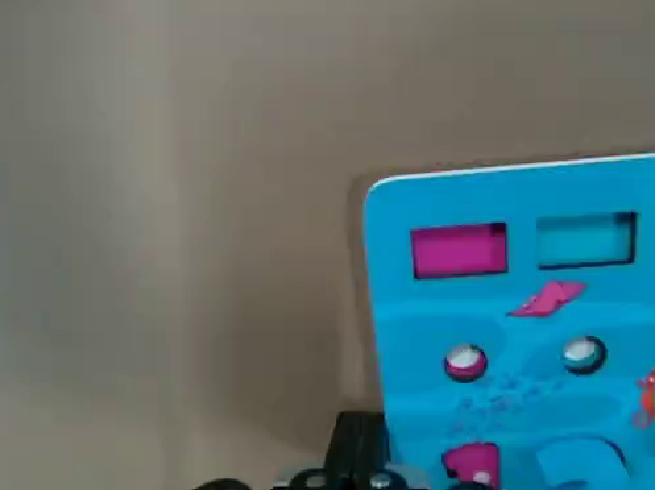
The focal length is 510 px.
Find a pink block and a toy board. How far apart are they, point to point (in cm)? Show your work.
Pink block: pixel (457, 250), depth ≈ 12.9 cm
Toy board: pixel (592, 323), depth ≈ 13.3 cm
Offset in the image plane ≈ 4.0 cm
Depth offset = 13.3 − 12.9 = 0.4 cm
Total distance = √(offset in the image plane² + depth offset²) = √(4.0² + 0.4²) = 4.0 cm
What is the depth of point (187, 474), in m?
0.163
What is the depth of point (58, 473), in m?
0.165
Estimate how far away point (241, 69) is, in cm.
12.5
